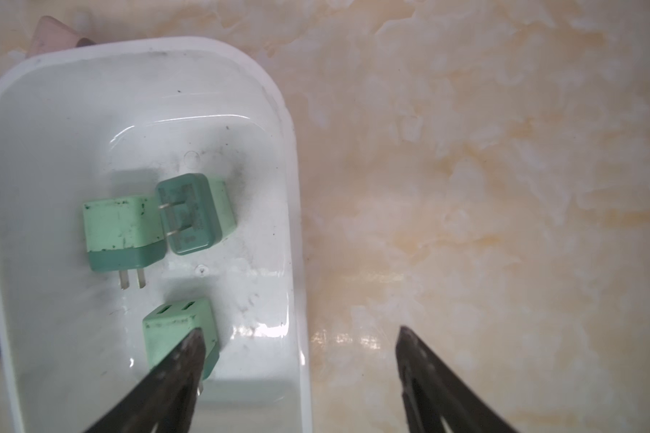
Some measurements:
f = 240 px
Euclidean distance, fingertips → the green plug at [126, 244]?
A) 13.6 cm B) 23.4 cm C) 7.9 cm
A) 13.6 cm

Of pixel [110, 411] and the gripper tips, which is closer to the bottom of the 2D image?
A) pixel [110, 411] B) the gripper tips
A) pixel [110, 411]

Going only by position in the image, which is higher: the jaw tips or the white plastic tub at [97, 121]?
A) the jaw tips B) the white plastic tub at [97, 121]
B) the white plastic tub at [97, 121]

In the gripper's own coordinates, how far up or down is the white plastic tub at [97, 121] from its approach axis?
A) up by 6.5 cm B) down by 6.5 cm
A) up by 6.5 cm

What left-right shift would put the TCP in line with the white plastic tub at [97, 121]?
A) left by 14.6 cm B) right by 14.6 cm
A) left by 14.6 cm

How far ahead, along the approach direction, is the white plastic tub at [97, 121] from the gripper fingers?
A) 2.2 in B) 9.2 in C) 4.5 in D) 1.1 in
C) 4.5 in

